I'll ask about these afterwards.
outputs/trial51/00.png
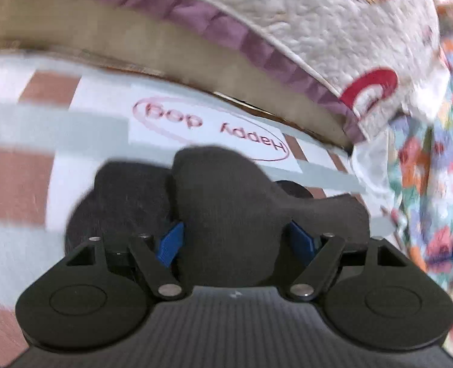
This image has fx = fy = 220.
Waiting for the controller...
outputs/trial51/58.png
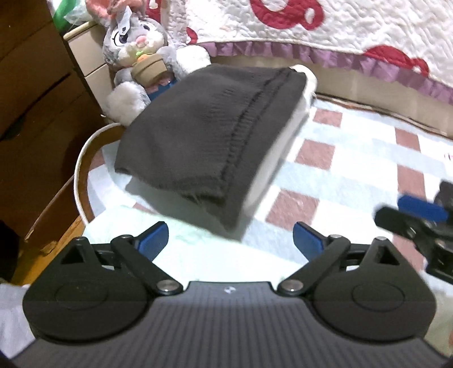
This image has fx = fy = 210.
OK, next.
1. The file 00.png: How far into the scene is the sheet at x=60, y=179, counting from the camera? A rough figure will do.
~148 mm
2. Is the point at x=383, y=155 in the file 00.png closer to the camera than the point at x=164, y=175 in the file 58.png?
no
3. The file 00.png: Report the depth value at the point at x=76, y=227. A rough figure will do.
~138 mm
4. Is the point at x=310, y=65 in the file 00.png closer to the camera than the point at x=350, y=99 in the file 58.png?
yes
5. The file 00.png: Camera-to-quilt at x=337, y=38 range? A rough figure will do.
~308 mm
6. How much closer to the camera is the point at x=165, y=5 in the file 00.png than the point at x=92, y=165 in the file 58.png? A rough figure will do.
157 mm
